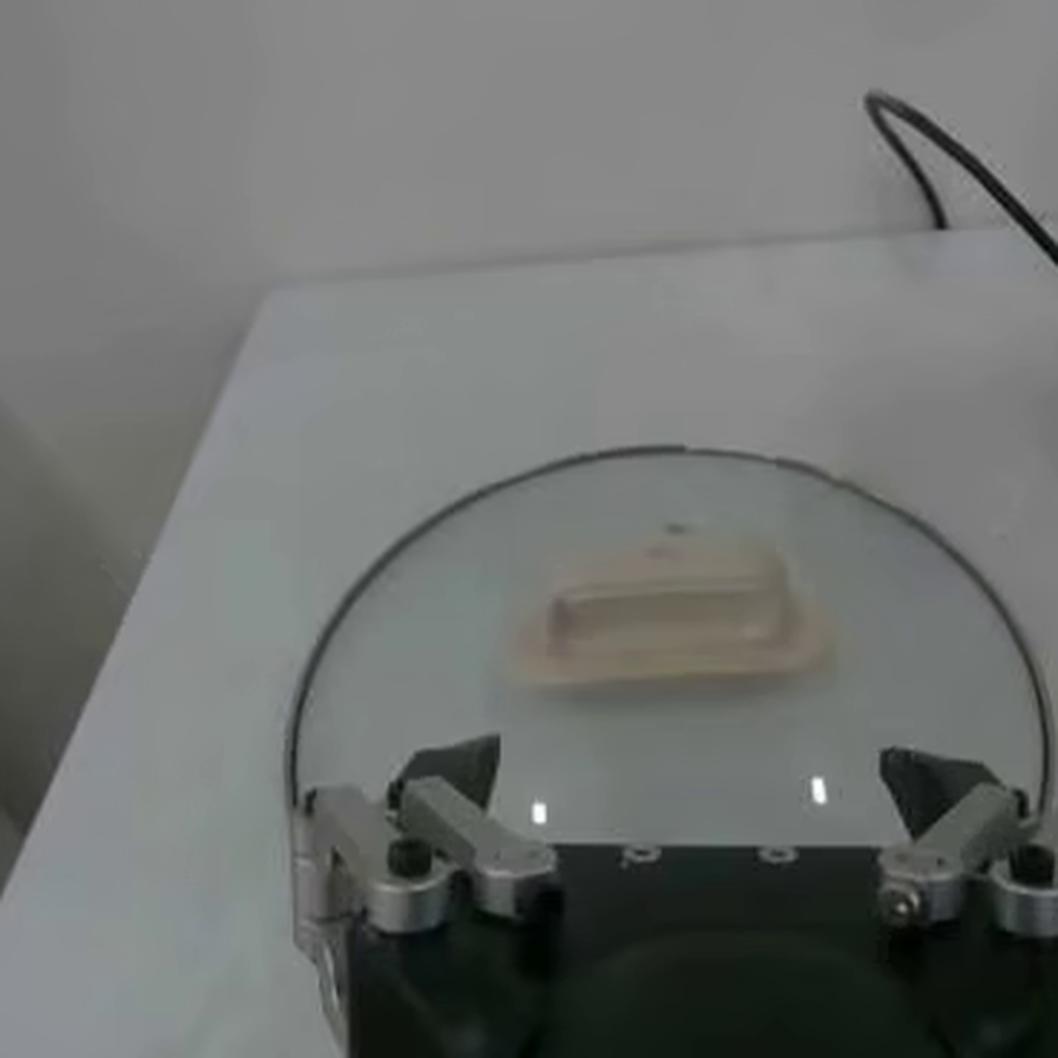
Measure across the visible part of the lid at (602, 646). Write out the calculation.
Actual span ~ 27.7 cm
Edge pixels: (320, 646), (1019, 646)
Apparent span = 1019 - 320 = 699 px
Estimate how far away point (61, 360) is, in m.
0.61
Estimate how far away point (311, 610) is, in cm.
40.0
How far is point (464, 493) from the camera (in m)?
0.45
